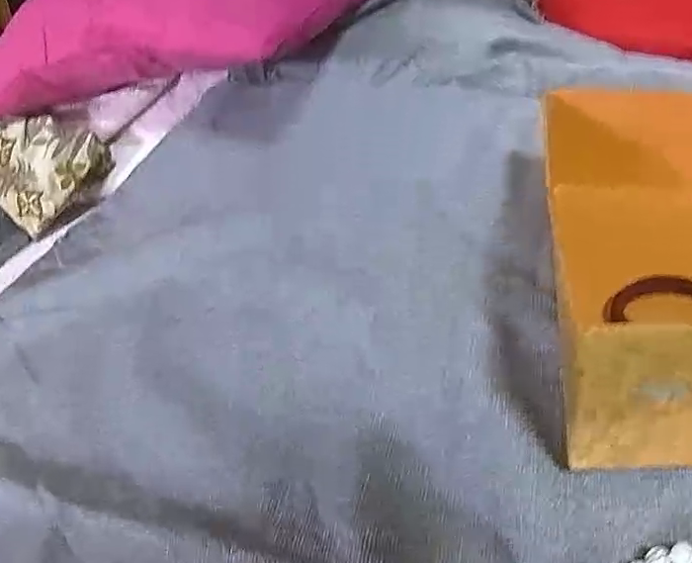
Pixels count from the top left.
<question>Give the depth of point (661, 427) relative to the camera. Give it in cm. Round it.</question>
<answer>I'd say 16 centimetres.</answer>
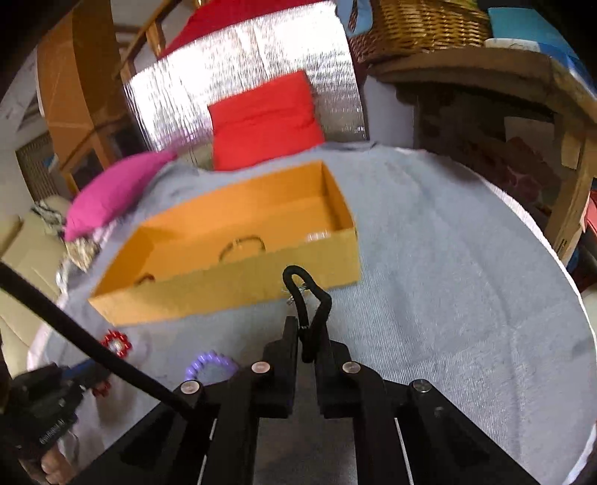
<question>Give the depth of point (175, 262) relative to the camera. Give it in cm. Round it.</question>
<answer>I'd say 33 centimetres.</answer>
